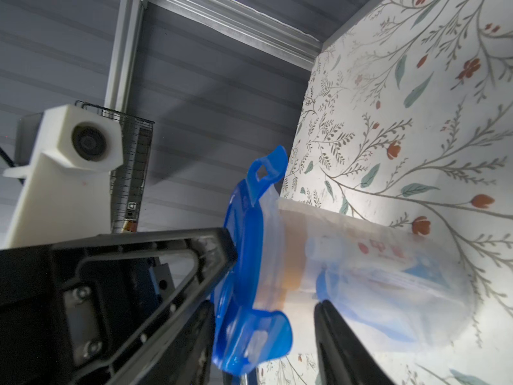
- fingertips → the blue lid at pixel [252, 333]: 2 centimetres
